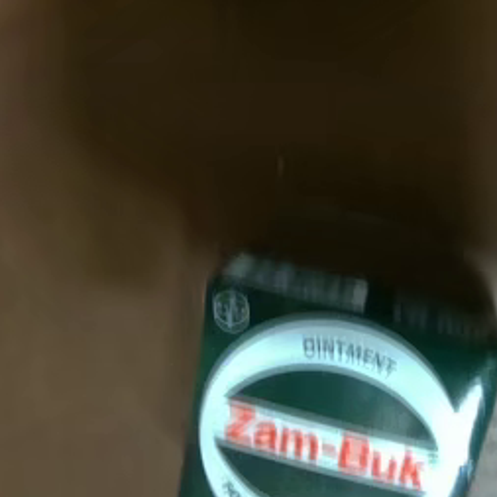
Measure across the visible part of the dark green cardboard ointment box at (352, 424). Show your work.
Actual span ≈ 6.0 cm
Endpoints: (197, 386), (476, 455)
Span in pixels = sqrt((476 - 197)^2 + (455 - 386)^2) = 287 px
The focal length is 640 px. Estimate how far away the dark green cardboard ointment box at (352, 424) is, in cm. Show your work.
Distance from the camera = focal length * actual span / span in pixels = 640 * 6.0 / 287 = 13.4 cm
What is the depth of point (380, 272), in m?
0.149
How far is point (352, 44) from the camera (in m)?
0.138
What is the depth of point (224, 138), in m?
0.146
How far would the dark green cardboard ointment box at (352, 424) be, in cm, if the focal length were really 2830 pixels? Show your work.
Distance from the camera = focal length * actual span / span in pixels = 2830 * 6.0 / 287 = 59.2 cm
